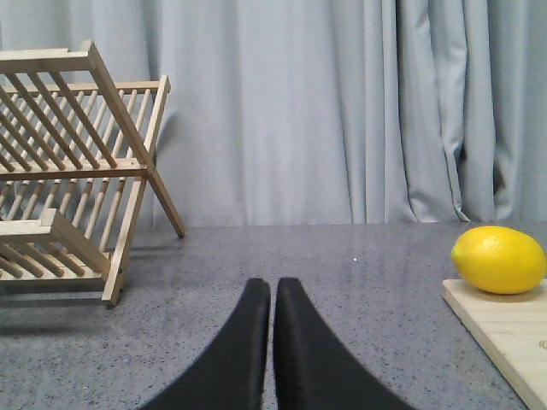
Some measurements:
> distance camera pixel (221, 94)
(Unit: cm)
76cm.
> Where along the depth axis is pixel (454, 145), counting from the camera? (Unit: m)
0.72m.
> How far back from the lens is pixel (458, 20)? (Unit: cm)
70cm.
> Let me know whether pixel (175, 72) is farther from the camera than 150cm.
No.
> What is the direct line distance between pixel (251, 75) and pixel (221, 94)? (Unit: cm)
7cm.
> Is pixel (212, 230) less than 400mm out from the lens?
No.
